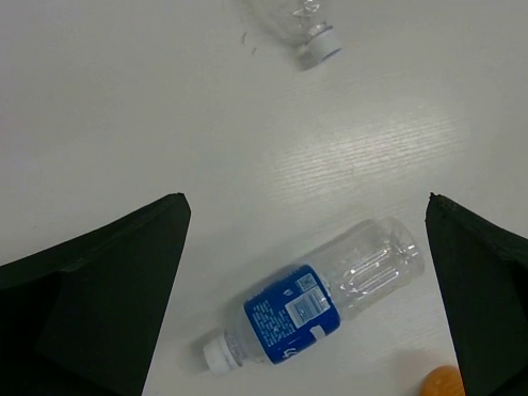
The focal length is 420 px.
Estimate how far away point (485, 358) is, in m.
0.097
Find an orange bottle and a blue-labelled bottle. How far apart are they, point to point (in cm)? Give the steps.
Orange bottle: at (442, 386), depth ≈ 40.3 cm
Blue-labelled bottle: at (376, 258), depth ≈ 39.2 cm
Difference in the image plane ≈ 14.4 cm
Depth difference = 40.3 − 39.2 = 1.1 cm
Straight-line distance = √(difference in the image plane² + depth difference²) = √(14.4² + 1.1²) = 14.4 cm
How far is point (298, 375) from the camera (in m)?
0.401
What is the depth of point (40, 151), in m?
0.374
